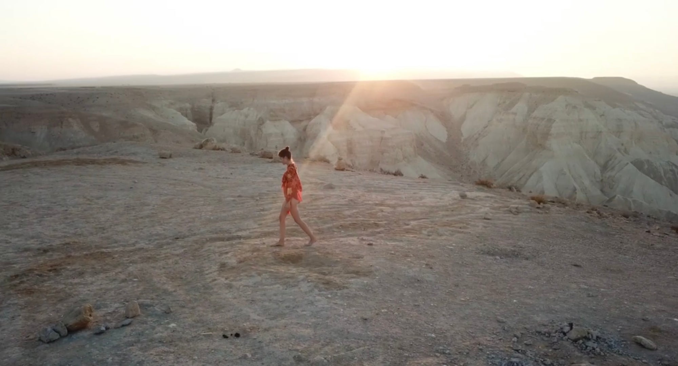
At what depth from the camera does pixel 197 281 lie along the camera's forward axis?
18.9 feet

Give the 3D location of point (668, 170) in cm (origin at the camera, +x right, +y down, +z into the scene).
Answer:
(2594, -97, 3706)

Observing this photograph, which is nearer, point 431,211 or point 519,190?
point 431,211

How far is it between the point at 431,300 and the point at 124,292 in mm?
3527

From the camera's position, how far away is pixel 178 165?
1409 centimetres

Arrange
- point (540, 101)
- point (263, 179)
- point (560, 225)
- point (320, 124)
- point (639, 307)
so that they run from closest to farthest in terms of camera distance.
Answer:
point (639, 307)
point (560, 225)
point (263, 179)
point (320, 124)
point (540, 101)

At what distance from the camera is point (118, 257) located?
6617mm

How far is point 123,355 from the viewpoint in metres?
4.11

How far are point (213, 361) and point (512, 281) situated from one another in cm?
388

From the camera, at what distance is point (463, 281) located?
5941 millimetres

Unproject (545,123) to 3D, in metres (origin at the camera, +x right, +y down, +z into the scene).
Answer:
(16.87, -4.84, 38.53)

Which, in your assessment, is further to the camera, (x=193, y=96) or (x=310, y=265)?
(x=193, y=96)

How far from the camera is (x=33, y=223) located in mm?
8016

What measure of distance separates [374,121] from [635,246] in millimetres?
30562

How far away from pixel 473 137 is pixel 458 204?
123ft

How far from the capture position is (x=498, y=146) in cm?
4288

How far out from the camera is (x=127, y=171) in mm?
12734

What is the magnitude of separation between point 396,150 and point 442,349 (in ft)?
103

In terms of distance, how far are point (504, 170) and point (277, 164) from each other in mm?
29444

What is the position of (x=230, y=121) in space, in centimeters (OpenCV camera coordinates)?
(-910, -518, 3944)

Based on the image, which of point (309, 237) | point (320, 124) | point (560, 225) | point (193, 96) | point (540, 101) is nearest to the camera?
point (309, 237)

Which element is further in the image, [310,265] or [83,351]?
[310,265]

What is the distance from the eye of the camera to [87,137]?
30.4 meters
